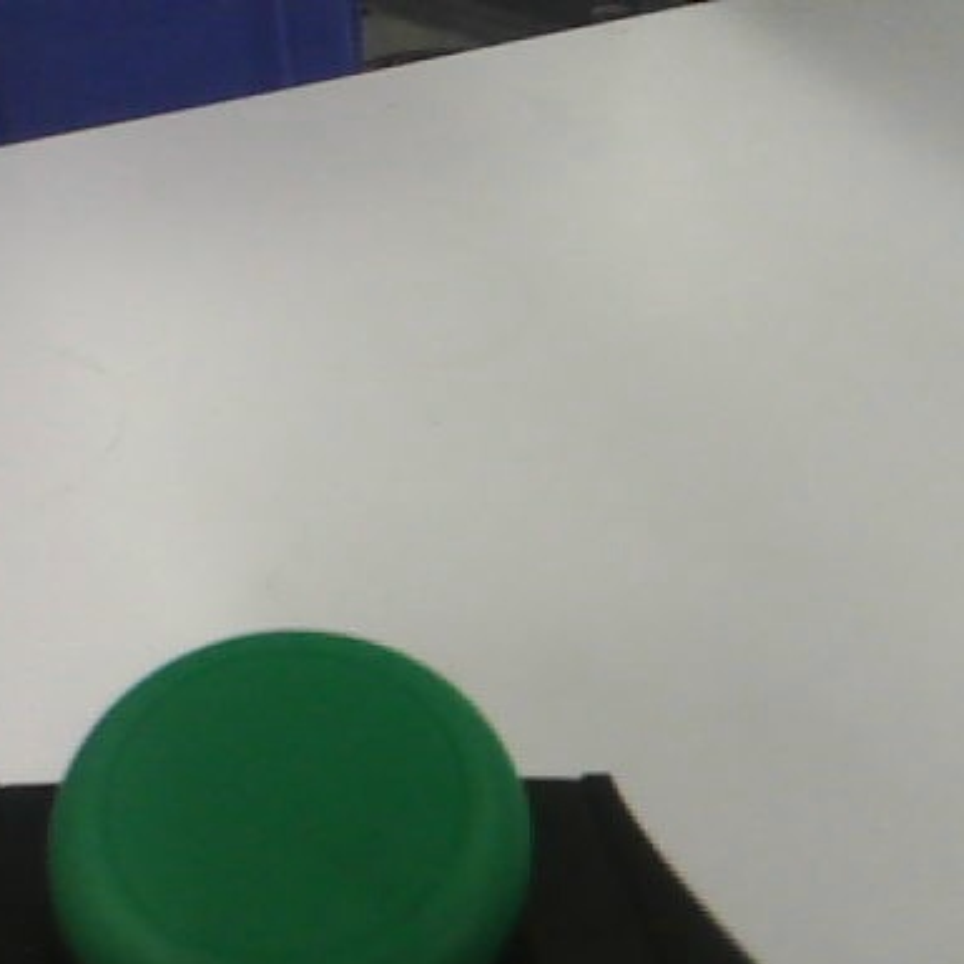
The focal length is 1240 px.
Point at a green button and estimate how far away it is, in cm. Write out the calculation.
Pixel: (289, 839)
Edges: (51, 849), (528, 849)
Span in the image = 528 - 51 = 477 px
Actual span ≈ 3.6 cm
Distance = focal length · actual span / span in the image = 1240 · 3.6 / 477 = 9.4 cm
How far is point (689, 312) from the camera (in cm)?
27.4
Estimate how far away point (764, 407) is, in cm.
24.9
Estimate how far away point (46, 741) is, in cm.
19.9
